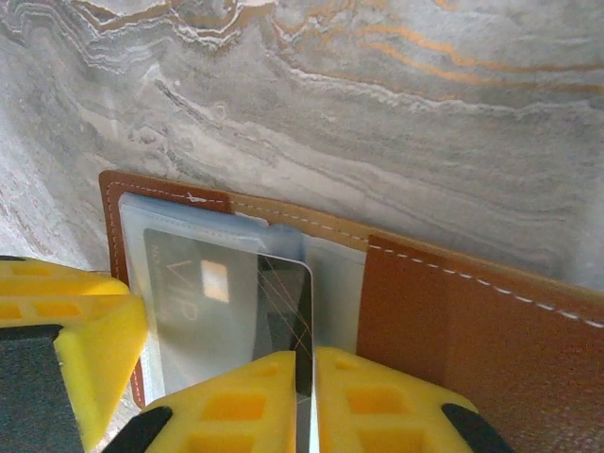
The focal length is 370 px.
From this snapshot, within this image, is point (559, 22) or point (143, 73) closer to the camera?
point (559, 22)

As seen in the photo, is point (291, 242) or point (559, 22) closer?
point (559, 22)

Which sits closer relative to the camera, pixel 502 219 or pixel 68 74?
pixel 502 219

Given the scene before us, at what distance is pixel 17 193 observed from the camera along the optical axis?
0.17 m

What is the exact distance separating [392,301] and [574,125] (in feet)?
0.15

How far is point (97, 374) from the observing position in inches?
3.70

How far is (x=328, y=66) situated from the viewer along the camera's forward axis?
7.9 cm

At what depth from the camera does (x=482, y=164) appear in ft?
0.23

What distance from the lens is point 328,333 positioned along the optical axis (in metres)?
0.10

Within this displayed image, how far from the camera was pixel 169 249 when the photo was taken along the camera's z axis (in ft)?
0.36

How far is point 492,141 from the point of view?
6.7 cm

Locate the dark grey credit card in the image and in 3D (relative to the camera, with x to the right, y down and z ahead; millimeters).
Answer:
(274, 312), at (-7, 22, 93)

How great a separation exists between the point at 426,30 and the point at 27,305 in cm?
11.3

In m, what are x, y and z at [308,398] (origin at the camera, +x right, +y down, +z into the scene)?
(0.001, 0.044, 0.095)

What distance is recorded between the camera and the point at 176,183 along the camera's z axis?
0.364ft

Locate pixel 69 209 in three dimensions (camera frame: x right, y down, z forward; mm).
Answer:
(-97, -7, 152)

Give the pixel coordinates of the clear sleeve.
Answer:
[170,283]

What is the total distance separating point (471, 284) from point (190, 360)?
0.09 m

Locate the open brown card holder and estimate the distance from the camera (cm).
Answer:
[453,321], 7.4 cm
